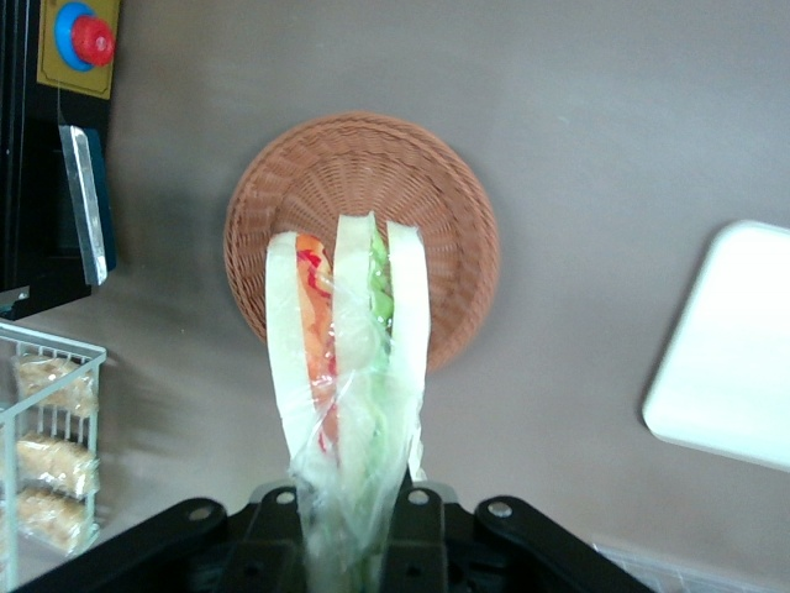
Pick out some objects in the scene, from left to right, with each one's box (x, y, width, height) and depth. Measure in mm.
1. white wire basket: [0, 322, 106, 269], 658 mm
2. red emergency stop button: [72, 15, 43, 52], 458 mm
3. brown wicker basket: [225, 112, 275, 257], 525 mm
4. white plastic tray: [643, 221, 147, 250], 562 mm

